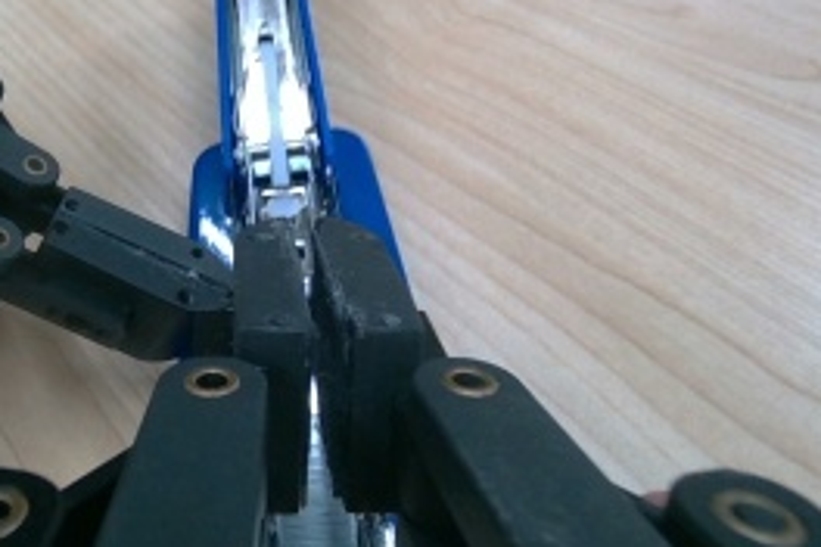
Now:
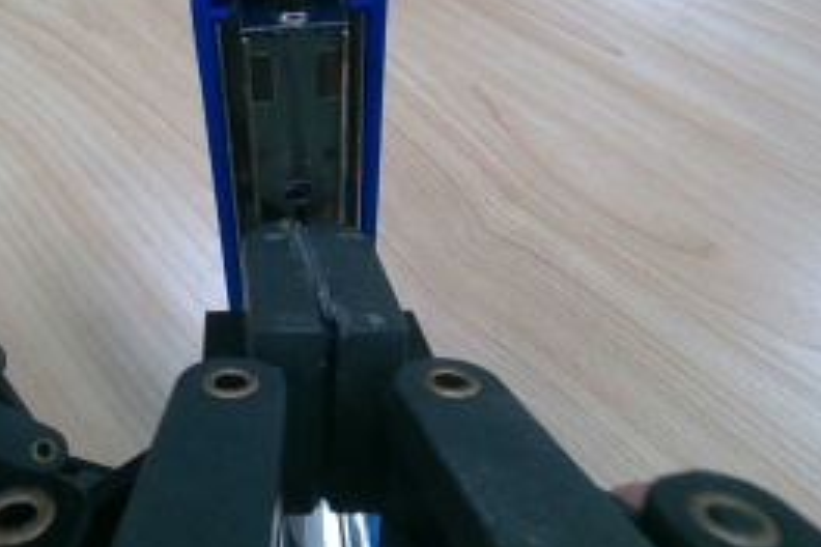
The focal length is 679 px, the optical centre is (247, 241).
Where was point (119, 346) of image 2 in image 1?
[111, 125]
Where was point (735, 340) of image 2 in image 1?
[706, 77]
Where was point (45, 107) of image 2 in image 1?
out of view
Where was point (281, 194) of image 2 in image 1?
moved
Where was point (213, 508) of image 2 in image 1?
on the gripper
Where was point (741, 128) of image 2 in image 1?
out of view
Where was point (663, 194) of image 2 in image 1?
out of view
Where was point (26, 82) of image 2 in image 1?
out of view
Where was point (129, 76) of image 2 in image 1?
out of view
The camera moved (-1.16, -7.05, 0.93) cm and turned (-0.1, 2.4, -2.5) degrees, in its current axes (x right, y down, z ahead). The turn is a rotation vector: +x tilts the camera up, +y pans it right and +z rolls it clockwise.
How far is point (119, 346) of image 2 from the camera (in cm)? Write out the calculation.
In image 1: (111, 125)
Lens distortion: small
Without the rotation = (111, 125) rotated by (0.1, -2.4, 2.5) degrees = (86, 116)
Disparity in y = 116 - 346 = -230 px
Pixels from centre = 116 - 241 = -125 px
Depth = (focal length × move down - pixels from centre × move ahead) / disparity = (679 × (-7.05) - (-125) × 0.93) / (-230) = (-4786.95 - (-116.25)) / (-230) = -4670.7 / (-230) = 20.3 cm
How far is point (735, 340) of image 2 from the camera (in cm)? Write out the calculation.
In image 1: (706, 77)
Lens distortion: small
Without the rotation = (706, 77) rotated by (0.1, -2.4, 2.5) degrees = (672, 99)
Disparity in y = 99 - 340 = -241 px
Pixels from centre = 99 - 241 = -142 px
Depth = (focal length × move down - pixels from centre × move ahead) / disparity = (679 × (-7.05) - (-142) × 0.93) / (-241) = (-4786.95 - (-132.06)) / (-241) = -4654.89 / (-241) = 19.3 cm
